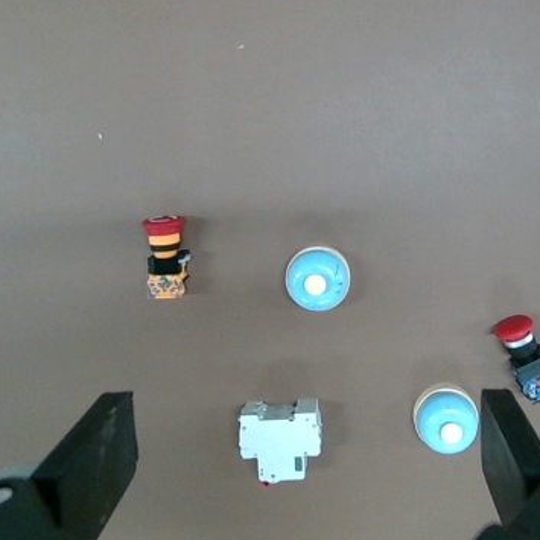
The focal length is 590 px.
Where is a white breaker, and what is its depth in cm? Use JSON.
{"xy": [279, 440], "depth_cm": 56.4}
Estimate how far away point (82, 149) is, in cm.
58.8
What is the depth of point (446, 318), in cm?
59.2
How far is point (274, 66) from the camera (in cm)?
58.1
